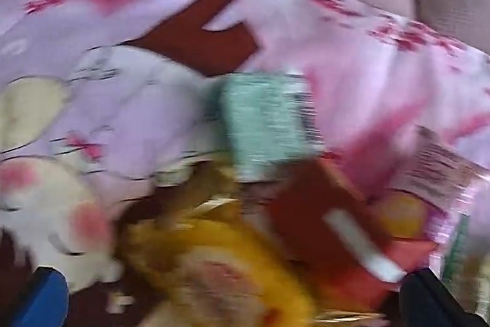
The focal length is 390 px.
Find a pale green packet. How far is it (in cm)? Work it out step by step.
Location: (264, 125)
Opposite edges: (224, 134), (312, 109)
Span in pixels = √((312 − 224)² + (134 − 109)²) = 91 px
True span ≈ 5.2 cm
Depth = focal length × true span / span in pixels = 390 × 5.2 / 91 = 22.3 cm
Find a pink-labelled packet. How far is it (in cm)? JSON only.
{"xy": [437, 167], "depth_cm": 19.9}
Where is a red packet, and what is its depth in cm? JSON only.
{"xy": [328, 224], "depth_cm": 17.8}
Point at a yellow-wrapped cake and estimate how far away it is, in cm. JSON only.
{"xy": [220, 288], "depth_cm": 15.5}
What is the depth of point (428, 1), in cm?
41.7
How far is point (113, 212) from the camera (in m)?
0.203
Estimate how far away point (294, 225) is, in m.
0.186
